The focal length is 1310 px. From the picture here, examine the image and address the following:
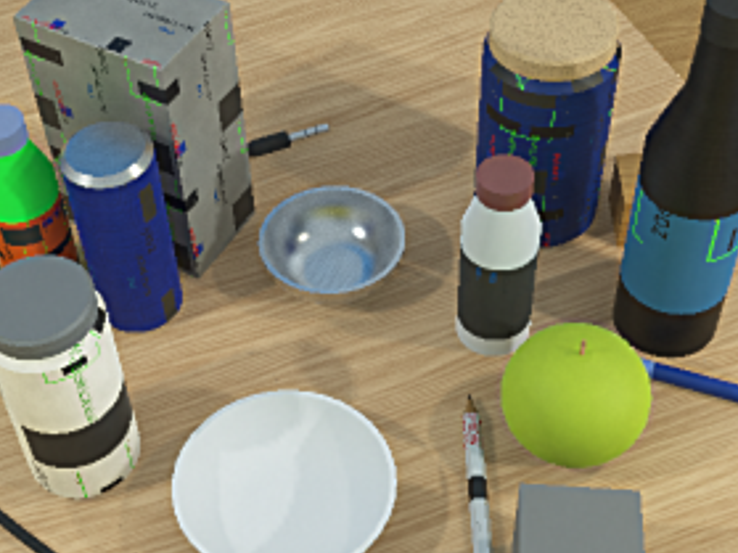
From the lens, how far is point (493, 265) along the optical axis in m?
0.723

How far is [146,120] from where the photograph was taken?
2.416 feet

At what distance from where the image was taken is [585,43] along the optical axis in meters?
0.734

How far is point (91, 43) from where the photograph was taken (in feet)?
2.345

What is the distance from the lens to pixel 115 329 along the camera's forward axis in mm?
801

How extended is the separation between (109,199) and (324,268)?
0.169 meters

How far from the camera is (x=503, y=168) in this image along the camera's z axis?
27.67 inches

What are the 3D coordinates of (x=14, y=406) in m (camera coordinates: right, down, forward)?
(-0.182, 0.067, 0.657)

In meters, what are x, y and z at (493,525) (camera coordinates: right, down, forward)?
(0.066, 0.133, 0.706)

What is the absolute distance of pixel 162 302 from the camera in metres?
0.783

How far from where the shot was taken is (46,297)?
2.075 feet

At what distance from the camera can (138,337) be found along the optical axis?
79.6 cm

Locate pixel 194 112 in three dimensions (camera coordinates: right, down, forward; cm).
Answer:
(-10.0, -9.4, 74.5)
